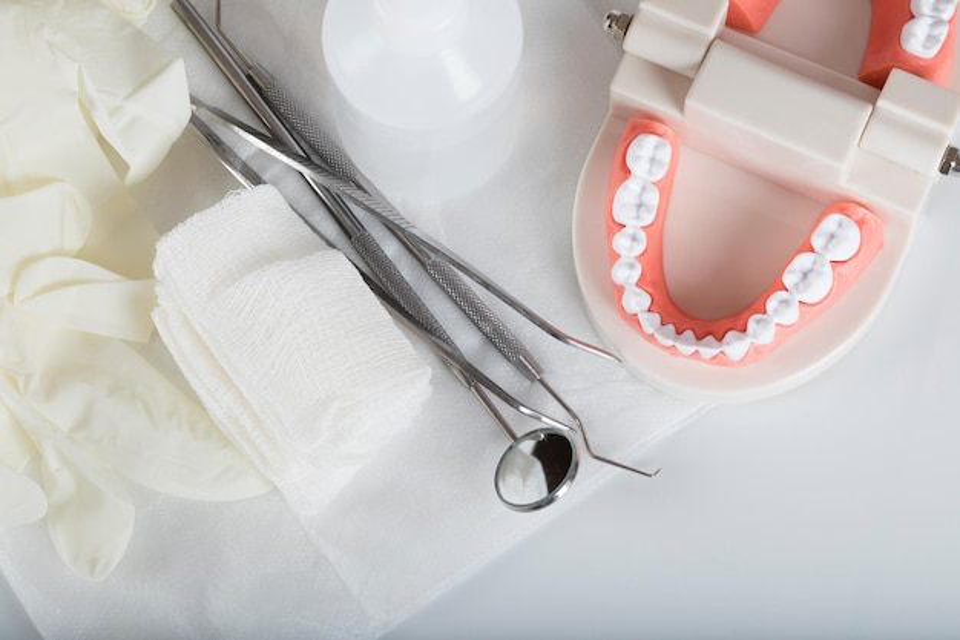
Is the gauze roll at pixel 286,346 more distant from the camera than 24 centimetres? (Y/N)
Y

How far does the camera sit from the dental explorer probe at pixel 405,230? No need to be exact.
~49 centimetres

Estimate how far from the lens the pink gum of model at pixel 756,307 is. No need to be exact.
~47 centimetres

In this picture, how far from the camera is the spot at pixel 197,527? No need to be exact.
~49 centimetres

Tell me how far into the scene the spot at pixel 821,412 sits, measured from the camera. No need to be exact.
~49 centimetres

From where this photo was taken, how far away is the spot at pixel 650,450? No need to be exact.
~49 centimetres

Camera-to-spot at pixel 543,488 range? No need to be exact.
~48 centimetres

